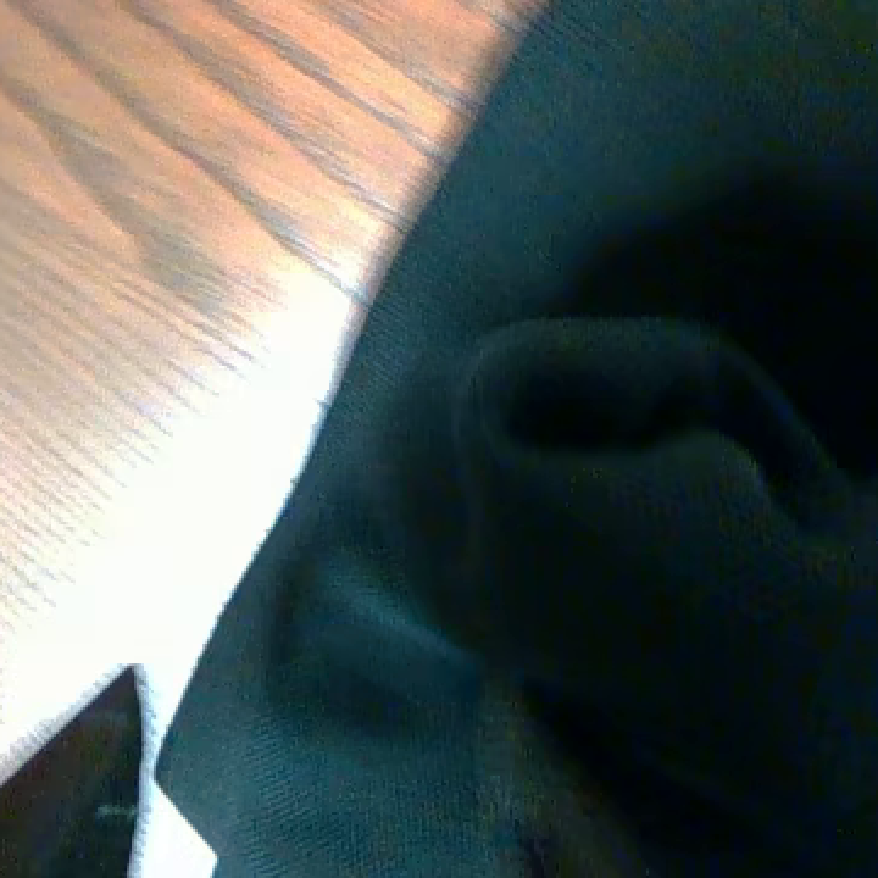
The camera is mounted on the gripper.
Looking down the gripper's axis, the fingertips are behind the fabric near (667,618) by 0.012 m.
